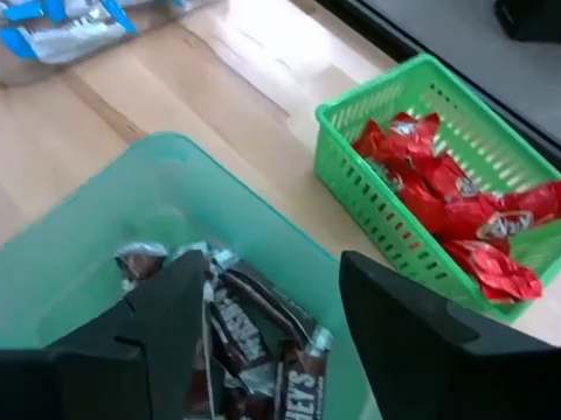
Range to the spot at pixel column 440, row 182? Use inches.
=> 9.9 in
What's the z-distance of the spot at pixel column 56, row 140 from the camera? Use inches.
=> 9.5 in
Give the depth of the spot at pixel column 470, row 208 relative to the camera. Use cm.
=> 24.2 cm
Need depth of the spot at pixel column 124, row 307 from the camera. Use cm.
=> 6.9 cm
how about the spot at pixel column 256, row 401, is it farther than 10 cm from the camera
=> yes
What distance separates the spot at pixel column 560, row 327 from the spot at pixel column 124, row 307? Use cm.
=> 29.3 cm
